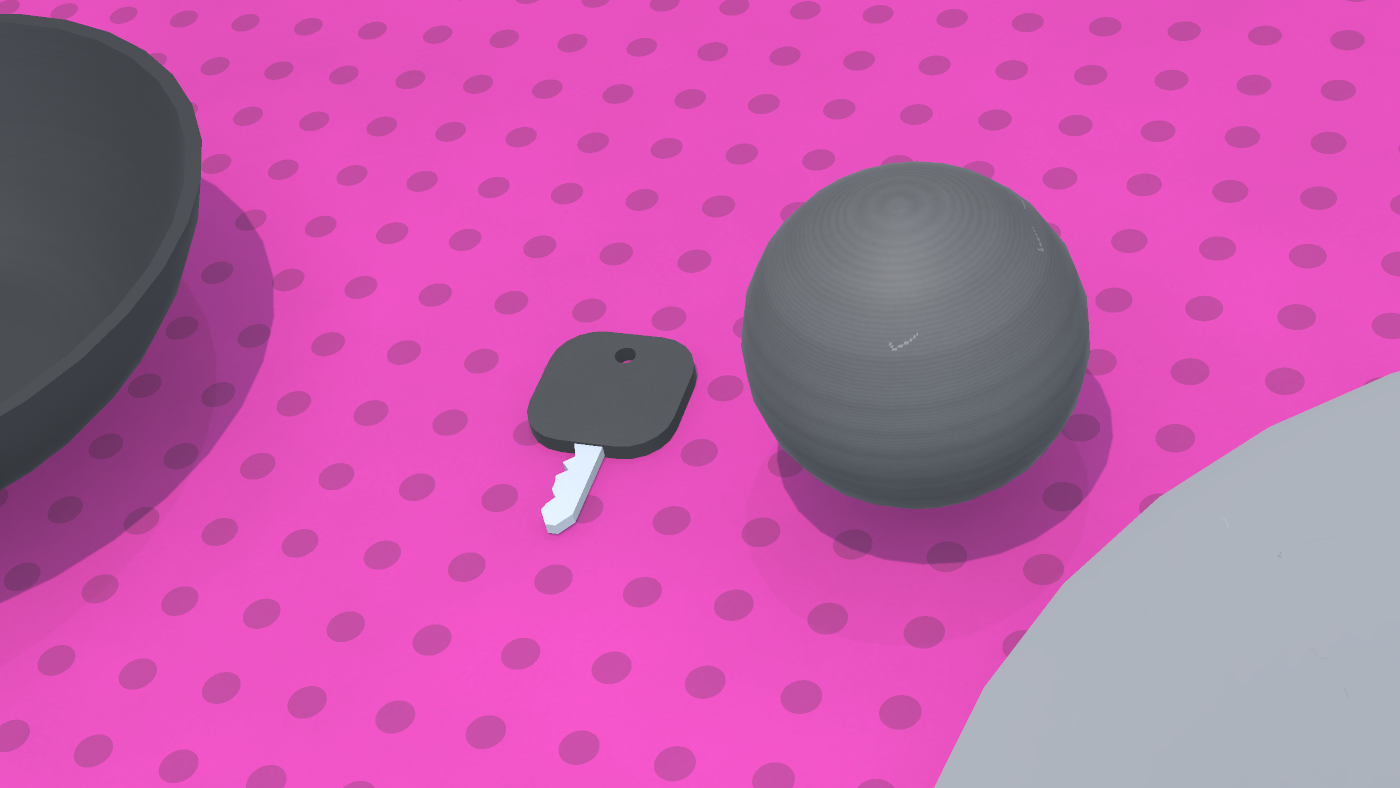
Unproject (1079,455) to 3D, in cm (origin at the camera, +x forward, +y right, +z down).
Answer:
(38.7, 6.5, 1.0)

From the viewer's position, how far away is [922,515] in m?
0.383

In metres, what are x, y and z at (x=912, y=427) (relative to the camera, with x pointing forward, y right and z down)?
(0.349, 0.033, 0.005)

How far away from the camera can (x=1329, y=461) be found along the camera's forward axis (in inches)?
13.85

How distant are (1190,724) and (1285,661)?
0.019 m

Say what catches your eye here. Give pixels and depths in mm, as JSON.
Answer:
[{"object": "ball", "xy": [915, 335], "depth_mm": 345}]

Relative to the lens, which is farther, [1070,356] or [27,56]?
[27,56]

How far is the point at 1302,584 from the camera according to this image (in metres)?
0.342

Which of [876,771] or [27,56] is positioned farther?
[27,56]

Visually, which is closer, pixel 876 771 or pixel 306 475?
pixel 876 771

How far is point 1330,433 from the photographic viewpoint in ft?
1.161

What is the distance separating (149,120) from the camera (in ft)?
1.453

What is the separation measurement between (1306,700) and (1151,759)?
2.7cm

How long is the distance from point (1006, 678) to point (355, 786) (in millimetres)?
106

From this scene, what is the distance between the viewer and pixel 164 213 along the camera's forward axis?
1.433 ft

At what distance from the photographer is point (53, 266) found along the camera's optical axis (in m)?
0.460

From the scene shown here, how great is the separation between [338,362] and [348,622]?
0.215 feet

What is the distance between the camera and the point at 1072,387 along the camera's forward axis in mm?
361
